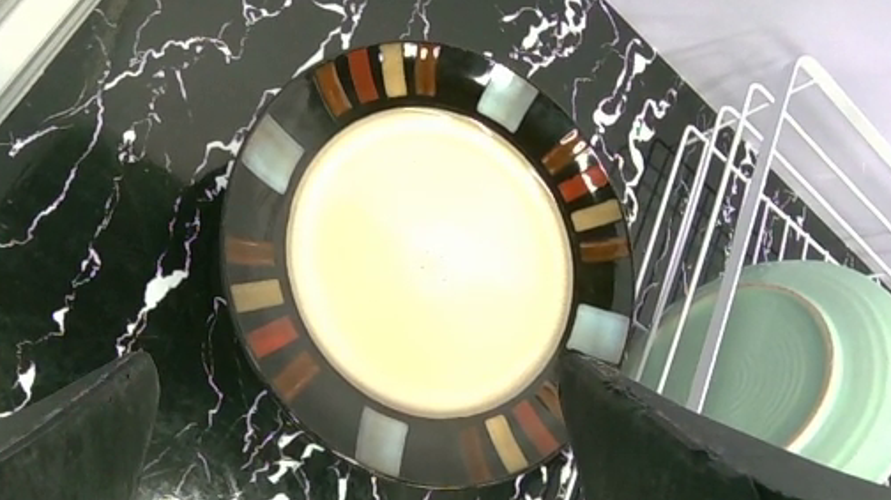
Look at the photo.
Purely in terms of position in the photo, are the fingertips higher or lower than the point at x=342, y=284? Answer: In the photo, the fingertips appear lower than the point at x=342, y=284.
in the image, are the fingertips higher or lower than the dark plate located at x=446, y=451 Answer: The fingertips are higher in the image.
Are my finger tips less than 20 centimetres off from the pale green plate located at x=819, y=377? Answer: no
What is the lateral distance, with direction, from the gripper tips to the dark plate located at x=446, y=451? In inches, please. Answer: It's 1.4 inches right.
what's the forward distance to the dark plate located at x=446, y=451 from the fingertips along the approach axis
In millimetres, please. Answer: Around 67 millimetres to go.
